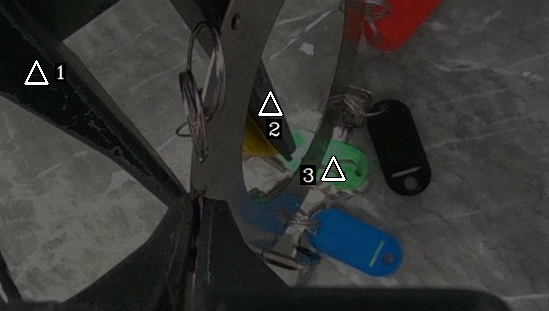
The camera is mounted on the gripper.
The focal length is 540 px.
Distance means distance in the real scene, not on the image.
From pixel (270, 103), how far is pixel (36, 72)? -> roughly 67 millimetres
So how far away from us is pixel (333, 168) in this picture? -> roughly 274 millimetres
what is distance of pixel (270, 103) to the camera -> roughly 162 millimetres
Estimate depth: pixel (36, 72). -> roughly 125 millimetres
